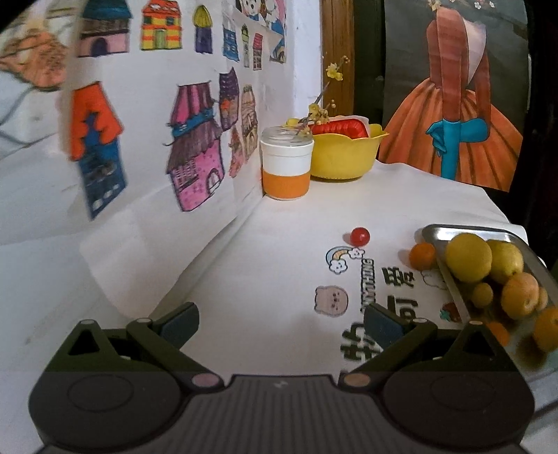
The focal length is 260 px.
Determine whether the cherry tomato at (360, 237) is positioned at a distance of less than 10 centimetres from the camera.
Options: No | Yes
No
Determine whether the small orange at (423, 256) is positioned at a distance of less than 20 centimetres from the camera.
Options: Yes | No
No
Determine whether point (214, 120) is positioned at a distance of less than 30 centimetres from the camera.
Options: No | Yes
Yes
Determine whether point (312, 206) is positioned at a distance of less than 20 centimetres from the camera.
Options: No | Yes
No
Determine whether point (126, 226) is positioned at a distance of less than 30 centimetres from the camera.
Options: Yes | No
Yes
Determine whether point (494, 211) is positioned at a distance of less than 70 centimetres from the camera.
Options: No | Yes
Yes
